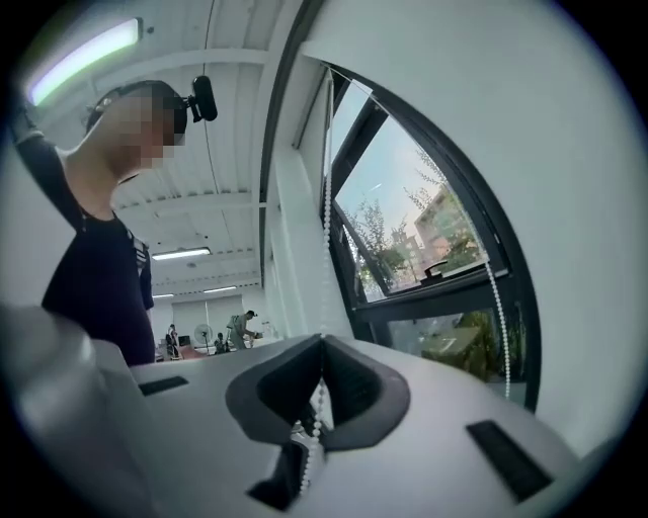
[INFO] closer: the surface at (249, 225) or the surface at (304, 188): surface at (304, 188)
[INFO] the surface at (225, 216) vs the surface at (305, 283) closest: surface at (305, 283)
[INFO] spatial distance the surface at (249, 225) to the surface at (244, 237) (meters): 0.47
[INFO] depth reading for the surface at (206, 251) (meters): 2.40
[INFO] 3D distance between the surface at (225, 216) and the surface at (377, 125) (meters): 2.52
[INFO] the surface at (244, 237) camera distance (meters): 2.98
